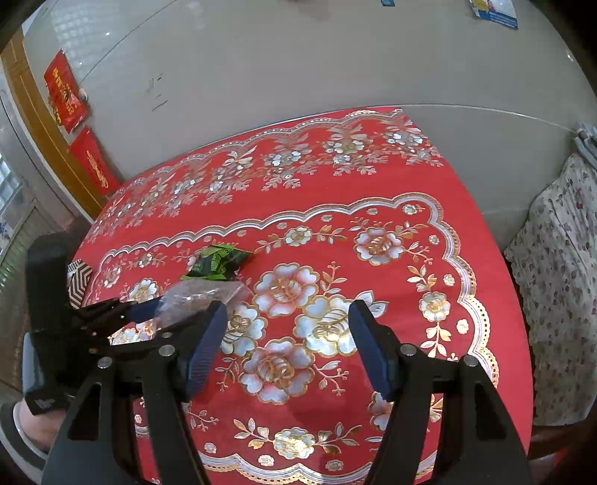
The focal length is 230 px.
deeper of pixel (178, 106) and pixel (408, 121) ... Pixel (178, 106).
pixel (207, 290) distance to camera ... 19cm.
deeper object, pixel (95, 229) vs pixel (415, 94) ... Pixel (95, 229).
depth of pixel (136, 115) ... 45cm.
